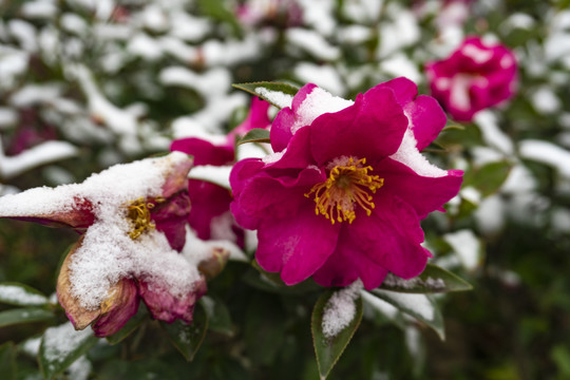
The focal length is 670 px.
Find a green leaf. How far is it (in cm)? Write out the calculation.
Location: (428, 282)
Endpoints: (382, 283), (470, 284)
Span in pixels = √((470 - 382)² + (284 - 283)²) = 88 px
Actual span ≈ 3.1 cm
Depth = focal length · actual span / span in pixels = 670 · 3.1 / 88 = 23.6 cm
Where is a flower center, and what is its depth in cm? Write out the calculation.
Location: (345, 189)
Endpoints: (317, 214), (372, 167)
Span in pixels = √((372 - 317)² + (214 - 167)²) = 72 px
Actual span ≈ 2.5 cm
Depth = focal length · actual span / span in pixels = 670 · 2.5 / 72 = 23.3 cm
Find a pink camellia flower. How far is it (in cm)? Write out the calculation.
Location: (346, 186)
Endpoints: (258, 260), (439, 108)
Span in pixels = √((439 - 258)² + (260 - 108)²) = 236 px
Actual span ≈ 7.7 cm
Depth = focal length · actual span / span in pixels = 670 · 7.7 / 236 = 21.9 cm
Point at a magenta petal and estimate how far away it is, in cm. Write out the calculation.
Location: (360, 128)
Endpoints: (311, 147), (403, 113)
Span in pixels = √((403 - 311)² + (147 - 113)²) = 98 px
Actual span ≈ 3.1 cm
Depth = focal length · actual span / span in pixels = 670 · 3.1 / 98 = 21.2 cm
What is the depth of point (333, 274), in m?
0.23
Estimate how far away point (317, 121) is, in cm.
20.7
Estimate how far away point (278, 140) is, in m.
0.21
